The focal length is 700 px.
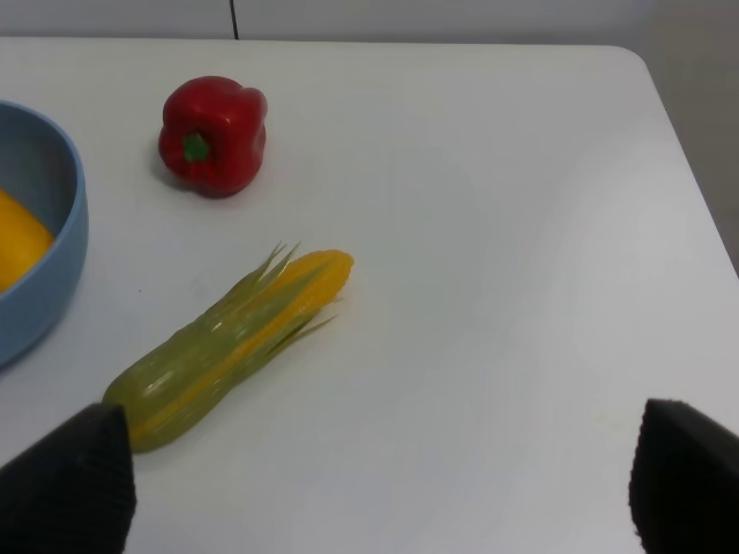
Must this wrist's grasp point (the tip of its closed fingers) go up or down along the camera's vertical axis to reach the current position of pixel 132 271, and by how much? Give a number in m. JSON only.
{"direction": "up", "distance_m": 0.034}

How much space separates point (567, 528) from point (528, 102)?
37.9 centimetres

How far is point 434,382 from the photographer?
1.448 ft

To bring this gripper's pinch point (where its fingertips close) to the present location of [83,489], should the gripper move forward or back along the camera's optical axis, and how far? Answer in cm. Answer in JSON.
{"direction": "back", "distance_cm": 2.2}

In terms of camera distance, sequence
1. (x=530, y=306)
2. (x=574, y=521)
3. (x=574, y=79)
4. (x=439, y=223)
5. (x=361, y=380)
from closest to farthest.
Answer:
(x=574, y=521)
(x=361, y=380)
(x=530, y=306)
(x=439, y=223)
(x=574, y=79)

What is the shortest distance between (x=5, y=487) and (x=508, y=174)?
513mm

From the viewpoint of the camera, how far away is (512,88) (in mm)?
637

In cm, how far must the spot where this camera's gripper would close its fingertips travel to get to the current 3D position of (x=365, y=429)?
30.5

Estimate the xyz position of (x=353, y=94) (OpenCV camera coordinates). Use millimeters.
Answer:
(-16, -163, 626)

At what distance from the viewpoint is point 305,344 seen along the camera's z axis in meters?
0.457

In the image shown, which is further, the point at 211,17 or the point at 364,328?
the point at 211,17

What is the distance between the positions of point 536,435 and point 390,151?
10.50 inches

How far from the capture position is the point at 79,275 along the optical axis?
42.9 centimetres

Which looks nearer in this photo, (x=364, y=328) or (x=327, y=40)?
(x=364, y=328)

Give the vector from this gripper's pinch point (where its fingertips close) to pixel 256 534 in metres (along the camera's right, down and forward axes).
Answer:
(-0.064, 0.108, 0.259)

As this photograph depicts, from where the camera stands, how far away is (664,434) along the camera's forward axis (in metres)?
0.111

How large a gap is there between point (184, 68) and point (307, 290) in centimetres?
31.0

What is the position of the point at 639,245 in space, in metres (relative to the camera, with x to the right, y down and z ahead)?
(0.196, -0.024, 0.520)

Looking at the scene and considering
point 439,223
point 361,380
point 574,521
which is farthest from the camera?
point 439,223

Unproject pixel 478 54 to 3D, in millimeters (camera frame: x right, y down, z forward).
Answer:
(101, -211, 670)

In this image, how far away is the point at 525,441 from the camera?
41.7 centimetres

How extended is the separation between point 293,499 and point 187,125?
0.888ft

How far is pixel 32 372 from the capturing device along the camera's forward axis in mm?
438

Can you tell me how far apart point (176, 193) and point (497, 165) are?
0.255m

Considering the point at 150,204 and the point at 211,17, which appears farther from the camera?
the point at 211,17

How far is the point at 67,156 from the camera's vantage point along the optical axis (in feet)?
1.420

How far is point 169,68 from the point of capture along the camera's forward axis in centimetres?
64.1
